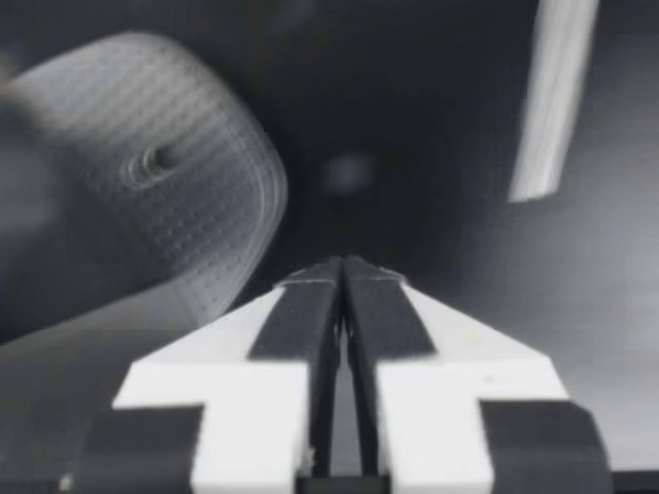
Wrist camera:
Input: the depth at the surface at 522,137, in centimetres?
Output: 36 centimetres
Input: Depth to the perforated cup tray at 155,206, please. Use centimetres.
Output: 39 centimetres
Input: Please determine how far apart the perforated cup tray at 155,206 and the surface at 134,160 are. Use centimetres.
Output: 3 centimetres
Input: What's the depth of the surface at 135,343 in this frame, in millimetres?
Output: 410 millimetres
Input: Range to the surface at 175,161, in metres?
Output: 0.38 metres
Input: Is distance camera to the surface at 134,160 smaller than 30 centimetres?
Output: no
